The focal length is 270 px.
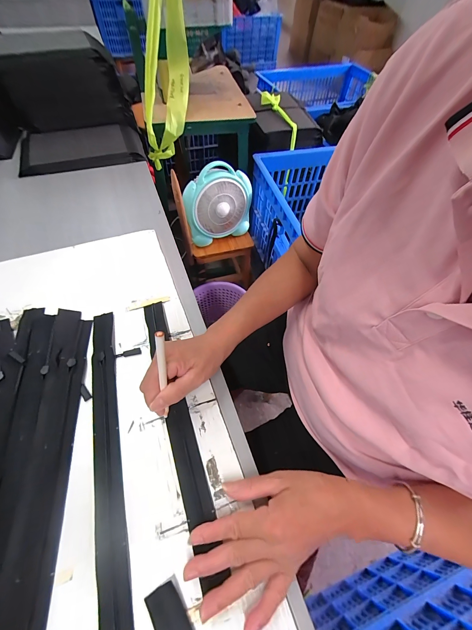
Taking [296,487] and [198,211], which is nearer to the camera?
[296,487]

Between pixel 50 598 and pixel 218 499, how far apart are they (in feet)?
0.566

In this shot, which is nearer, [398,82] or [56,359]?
[398,82]

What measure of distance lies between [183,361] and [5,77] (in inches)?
30.20

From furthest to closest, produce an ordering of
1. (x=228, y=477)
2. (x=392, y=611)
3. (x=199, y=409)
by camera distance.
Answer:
(x=392, y=611), (x=199, y=409), (x=228, y=477)

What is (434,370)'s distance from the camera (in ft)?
0.698

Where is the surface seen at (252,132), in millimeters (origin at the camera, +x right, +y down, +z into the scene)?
(57, -624, 918)

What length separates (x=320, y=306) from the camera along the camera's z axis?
0.313 meters

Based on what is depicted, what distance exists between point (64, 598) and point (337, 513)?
27.2cm

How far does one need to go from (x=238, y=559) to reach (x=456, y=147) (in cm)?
37.0

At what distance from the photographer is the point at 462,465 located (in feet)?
0.677

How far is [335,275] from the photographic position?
0.919 feet

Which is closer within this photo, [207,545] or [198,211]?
[207,545]

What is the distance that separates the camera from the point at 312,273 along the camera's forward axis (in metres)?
0.417

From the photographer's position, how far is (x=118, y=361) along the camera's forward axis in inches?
14.92

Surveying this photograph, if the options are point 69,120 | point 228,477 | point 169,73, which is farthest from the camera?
point 169,73

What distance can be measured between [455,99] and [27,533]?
0.515m

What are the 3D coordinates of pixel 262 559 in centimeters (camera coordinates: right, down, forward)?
(2.5, 23.1, 25.4)

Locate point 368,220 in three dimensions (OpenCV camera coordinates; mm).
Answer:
(117, -84, 237)

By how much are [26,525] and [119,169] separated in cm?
69.6

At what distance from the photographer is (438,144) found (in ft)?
0.610

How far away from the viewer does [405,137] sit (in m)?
0.202

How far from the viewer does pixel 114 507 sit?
0.291 meters
